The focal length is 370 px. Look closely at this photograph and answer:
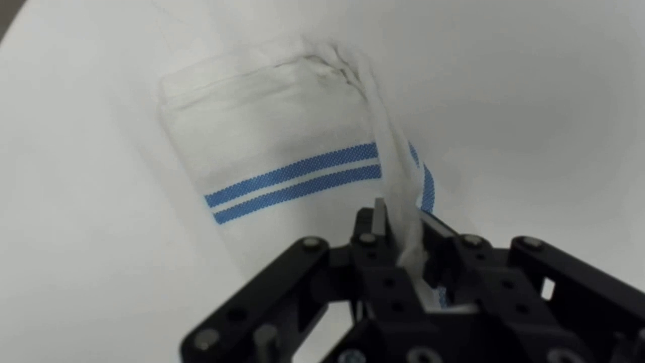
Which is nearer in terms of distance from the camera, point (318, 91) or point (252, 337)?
point (252, 337)

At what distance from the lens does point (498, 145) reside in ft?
0.777

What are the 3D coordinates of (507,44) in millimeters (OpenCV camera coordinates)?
(108, -81, 216)

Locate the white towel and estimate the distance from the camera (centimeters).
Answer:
(282, 121), 22.9 centimeters

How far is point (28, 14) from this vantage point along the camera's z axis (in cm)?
24.6

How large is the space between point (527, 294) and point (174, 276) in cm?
28.1

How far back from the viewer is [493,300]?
0.094m

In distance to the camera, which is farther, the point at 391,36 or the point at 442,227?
the point at 391,36

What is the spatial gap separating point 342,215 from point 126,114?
0.550 feet

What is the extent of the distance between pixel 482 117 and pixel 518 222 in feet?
0.257

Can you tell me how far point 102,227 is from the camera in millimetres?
300

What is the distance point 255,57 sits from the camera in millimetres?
230

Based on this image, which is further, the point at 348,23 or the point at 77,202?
the point at 77,202

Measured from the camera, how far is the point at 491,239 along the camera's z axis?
26.0 centimetres

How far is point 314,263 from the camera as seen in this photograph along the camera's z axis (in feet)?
0.377

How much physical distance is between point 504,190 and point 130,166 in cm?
26.7

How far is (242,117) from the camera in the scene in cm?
23.5

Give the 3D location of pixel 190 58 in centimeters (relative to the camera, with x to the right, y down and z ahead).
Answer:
(-8.6, -8.0, 24.0)
